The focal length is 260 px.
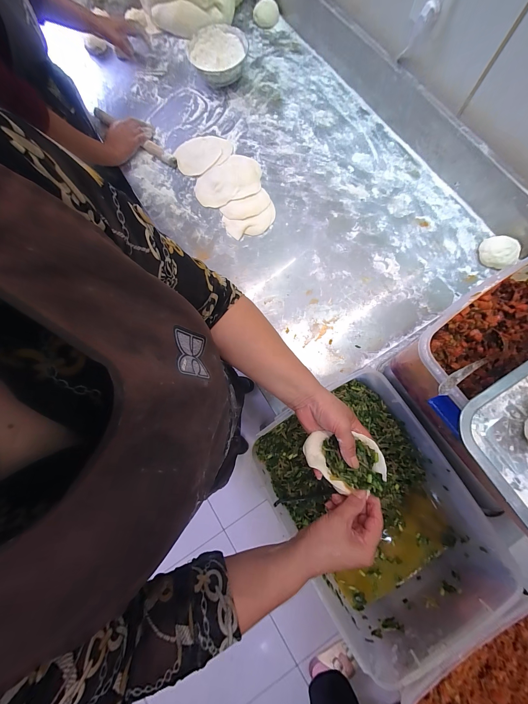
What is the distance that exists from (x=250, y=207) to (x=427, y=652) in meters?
0.91

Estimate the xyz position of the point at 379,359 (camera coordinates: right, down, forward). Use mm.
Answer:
(253, 16, 557)

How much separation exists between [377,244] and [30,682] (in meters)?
0.79

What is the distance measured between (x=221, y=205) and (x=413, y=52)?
0.59 meters

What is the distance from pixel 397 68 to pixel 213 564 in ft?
3.58

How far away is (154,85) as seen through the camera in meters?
0.76

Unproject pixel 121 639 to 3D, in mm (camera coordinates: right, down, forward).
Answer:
(-130, 262, 233)

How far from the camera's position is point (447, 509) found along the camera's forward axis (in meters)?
0.53

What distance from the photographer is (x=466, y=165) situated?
2.016 ft

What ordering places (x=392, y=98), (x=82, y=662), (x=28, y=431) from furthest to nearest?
(x=392, y=98) > (x=82, y=662) > (x=28, y=431)

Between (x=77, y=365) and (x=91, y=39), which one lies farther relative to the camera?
(x=91, y=39)

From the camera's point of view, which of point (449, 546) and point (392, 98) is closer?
point (449, 546)

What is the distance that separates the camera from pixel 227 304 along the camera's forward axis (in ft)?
1.10

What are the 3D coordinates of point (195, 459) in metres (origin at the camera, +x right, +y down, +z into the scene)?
(-0.067, 0.103, 0.247)

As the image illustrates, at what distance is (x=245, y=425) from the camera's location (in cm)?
131.5

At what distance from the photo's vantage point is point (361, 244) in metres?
0.63

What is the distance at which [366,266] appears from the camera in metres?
0.62

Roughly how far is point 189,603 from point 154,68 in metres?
1.28

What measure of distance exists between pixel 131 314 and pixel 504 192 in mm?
825

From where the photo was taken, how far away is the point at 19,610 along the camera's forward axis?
146mm

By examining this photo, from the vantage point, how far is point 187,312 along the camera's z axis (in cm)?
23.8

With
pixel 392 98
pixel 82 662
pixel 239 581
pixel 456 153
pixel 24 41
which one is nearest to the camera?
pixel 82 662

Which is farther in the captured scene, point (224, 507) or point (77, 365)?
point (224, 507)
